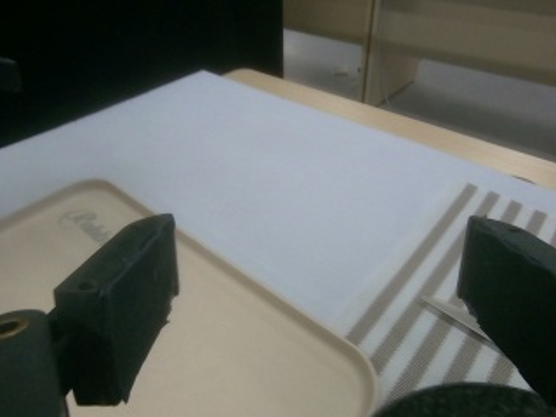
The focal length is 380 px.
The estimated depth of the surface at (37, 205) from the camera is 0.390 metres.
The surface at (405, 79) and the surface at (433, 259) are 1.911 metres apart.
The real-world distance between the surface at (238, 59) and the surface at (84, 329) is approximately 1.387 metres.
